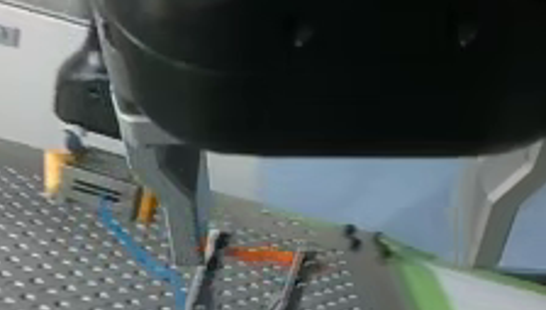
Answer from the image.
Along the camera's viewing axis, pixel 166,291 is 49.0cm out.
Along the camera's viewing axis, pixel 40,206 is 55.7cm out.
Along the camera's viewing axis, pixel 62,301 is 44.5cm out.
Along the camera's viewing axis, pixel 125,277 is 49.5cm out.
Along the camera's viewing axis, pixel 35,69 is 110.7cm out.
Along the camera's viewing axis, pixel 13,128 is 112.9cm out.
Pixel 279,216 lies at roughly 67.6cm from the camera.
